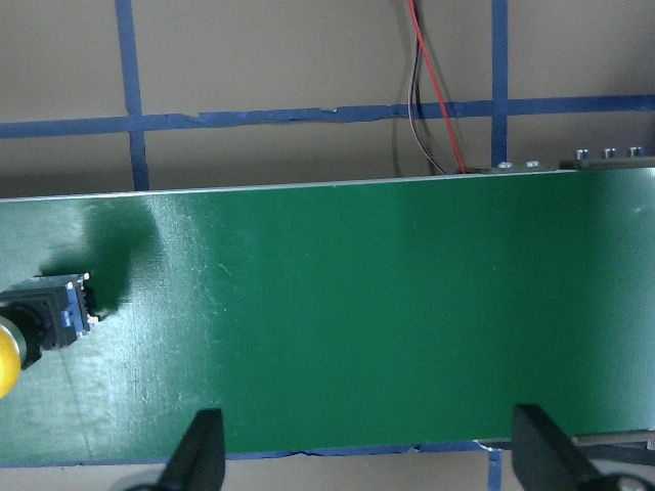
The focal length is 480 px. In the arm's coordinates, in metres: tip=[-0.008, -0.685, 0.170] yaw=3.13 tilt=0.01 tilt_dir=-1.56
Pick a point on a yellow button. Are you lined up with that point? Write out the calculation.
Yellow button: at (10, 355)
Where the gripper would land: (352, 333)
Gap right in the picture ≈ -0.153 m
Gap up in the picture ≈ 0.007 m, after correcting for the viewing angle (in raw pixels, the point is below the landing spot)
Picture right, in the arm's axes = (cos(yaw), sin(yaw)) = (cos(3.13), sin(3.13)) = (-1.000, 0.012)
Picture up, in the arm's axes = (-sin(yaw), cos(yaw)) = (-0.012, -1.000)
Move = gap right × picture right + gap up × picture up = -0.153 × (-1.000, 0.012) + 0.007 × (-0.012, -1.000) = (0.153, -0.009) m
Goal = tip + move = (-0.008, -0.685) + (0.153, -0.009) = (0.145, -0.694) m
Distance to move = √(0.153² + (-0.009)²) = 0.153 m
Lined up (within 0.02 m)? 0.153 ≥ 0.02, so no
